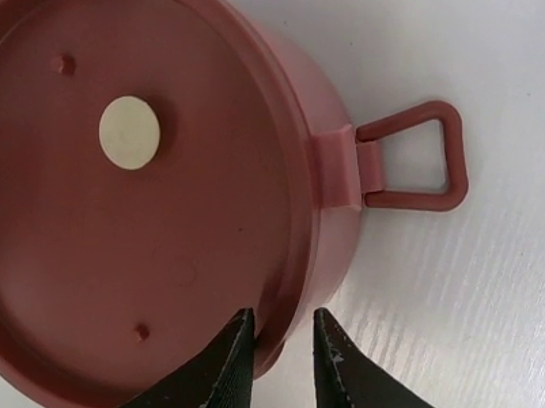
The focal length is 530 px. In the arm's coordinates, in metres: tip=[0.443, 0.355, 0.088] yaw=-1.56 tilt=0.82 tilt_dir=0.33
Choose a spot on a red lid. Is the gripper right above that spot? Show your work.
Red lid: pixel (91, 272)
Going straight down, the gripper lands at: (281, 314)
Error right in the image ≈ -0.067 m
Error up in the image ≈ 0.008 m
Image right, in the arm's axes = (cos(yaw), sin(yaw)) = (cos(-1.56), sin(-1.56)) = (0.011, -1.000)
Image up, in the arm's axes = (-sin(yaw), cos(yaw)) = (1.000, 0.011)
Move = error right · image right + error up · image up = -0.067 · (0.011, -1.000) + 0.008 · (1.000, 0.011) = (0.007, 0.067) m
Goal = tip + move = (0.443, 0.355) + (0.007, 0.067) = (0.450, 0.422) m
Distance to move = √(0.007² + 0.067²) = 0.067 m
Lined up (within 0.02 m)? 0.067 ≥ 0.02, so no
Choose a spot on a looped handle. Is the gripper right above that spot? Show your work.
Looped handle: pixel (435, 109)
Going straight down, the gripper lands at: (281, 314)
Error right in the image ≈ 0.037 m
Error up in the image ≈ 0.064 m
Image right, in the arm's axes = (cos(yaw), sin(yaw)) = (cos(-1.56), sin(-1.56)) = (0.011, -1.000)
Image up, in the arm's axes = (-sin(yaw), cos(yaw)) = (1.000, 0.011)
Move = error right · image right + error up · image up = 0.037 · (0.011, -1.000) + 0.064 · (1.000, 0.011) = (0.064, -0.036) m
Goal = tip + move = (0.443, 0.355) + (0.064, -0.036) = (0.507, 0.319) m
Distance to move = √(0.064² + (-0.036)²) = 0.073 m
Lined up (within 0.02 m)? 0.073 ≥ 0.02, so no
